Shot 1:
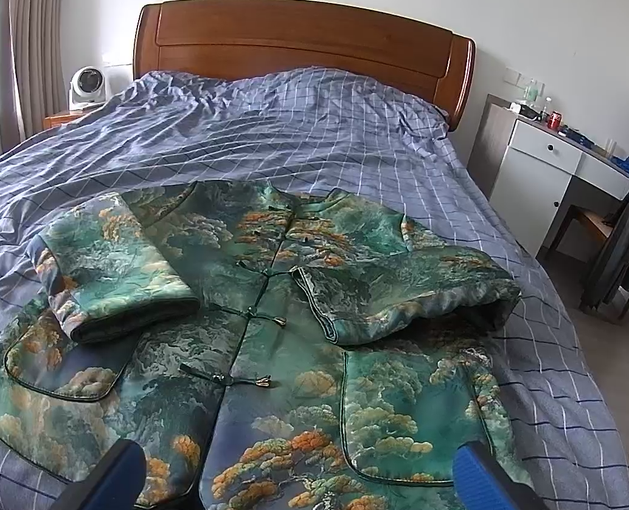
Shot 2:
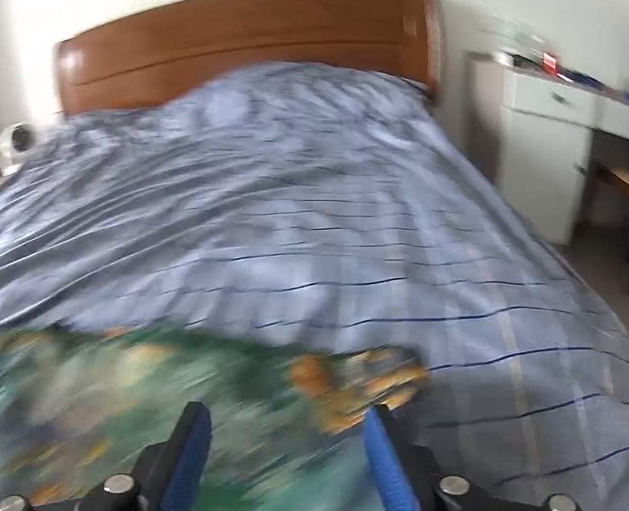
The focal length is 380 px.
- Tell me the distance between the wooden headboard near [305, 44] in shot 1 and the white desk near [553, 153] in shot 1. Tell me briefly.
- Somewhere around 1.33m.
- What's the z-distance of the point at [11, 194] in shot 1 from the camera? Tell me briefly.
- Maybe 0.62m.
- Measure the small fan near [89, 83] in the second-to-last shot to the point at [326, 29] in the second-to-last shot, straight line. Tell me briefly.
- Roughly 1.42m in a straight line.
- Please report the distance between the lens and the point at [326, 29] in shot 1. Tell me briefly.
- Around 1.71m.
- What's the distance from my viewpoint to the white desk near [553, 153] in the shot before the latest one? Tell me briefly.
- About 1.56m.
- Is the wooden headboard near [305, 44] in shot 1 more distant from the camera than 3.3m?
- No
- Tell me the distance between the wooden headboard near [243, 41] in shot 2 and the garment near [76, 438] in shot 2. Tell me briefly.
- 1.60m or so.
